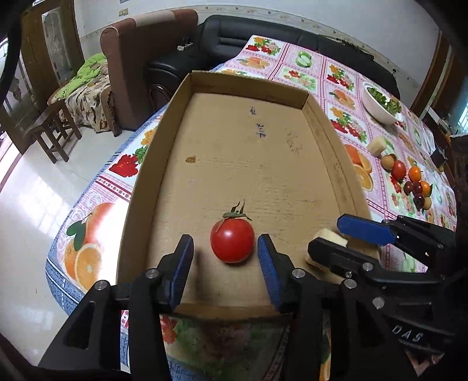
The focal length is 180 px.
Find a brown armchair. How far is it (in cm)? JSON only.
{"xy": [140, 59], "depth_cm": 88.2}
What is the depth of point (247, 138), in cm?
21.0
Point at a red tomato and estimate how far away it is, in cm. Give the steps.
Position in the image: (232, 240)
Edge pixels: (210, 242), (252, 227)
Size in the image = sqrt((252 - 210)^2 + (242 - 227)^2) = 45 px
Actual size ≈ 3.1 cm
Distance from the camera = focal length * actual size / size in the image = 180 * 3.1 / 45 = 12.4 cm
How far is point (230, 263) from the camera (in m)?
0.135
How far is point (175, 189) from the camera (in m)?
0.164
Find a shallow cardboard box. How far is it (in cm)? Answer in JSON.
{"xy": [322, 123], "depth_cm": 21.8}
